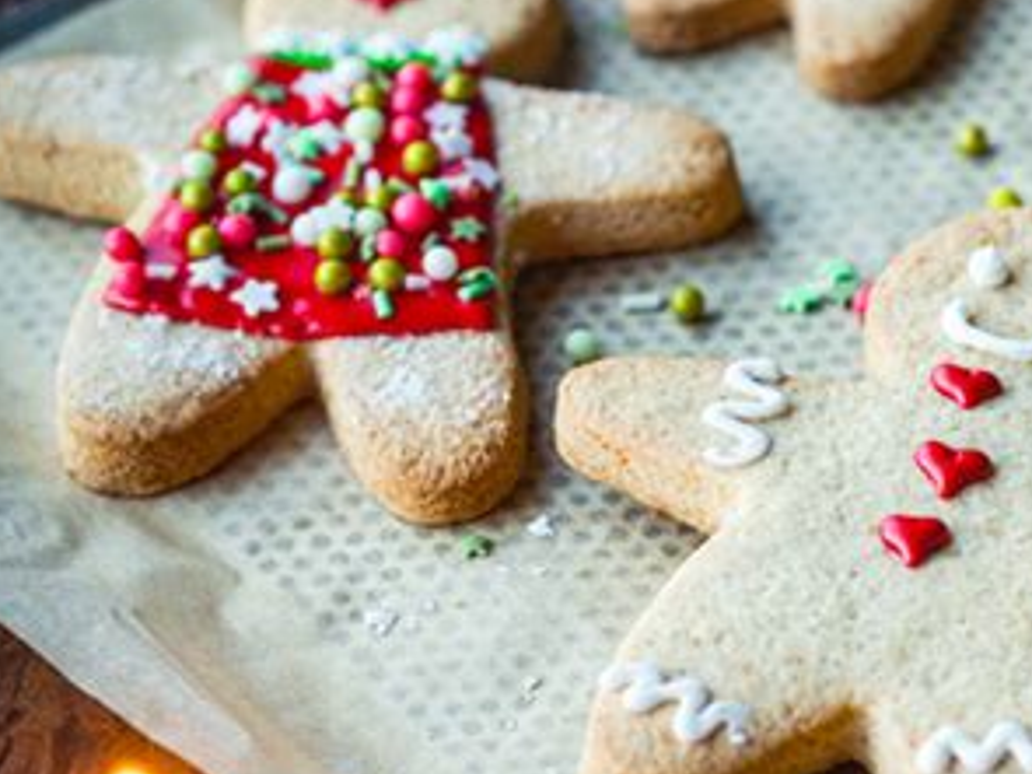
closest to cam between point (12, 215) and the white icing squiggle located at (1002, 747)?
The white icing squiggle located at (1002, 747)
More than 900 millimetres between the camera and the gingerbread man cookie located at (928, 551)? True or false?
False
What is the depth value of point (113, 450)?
Roughly 548 millimetres
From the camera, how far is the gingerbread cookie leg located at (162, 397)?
Roughly 548 millimetres
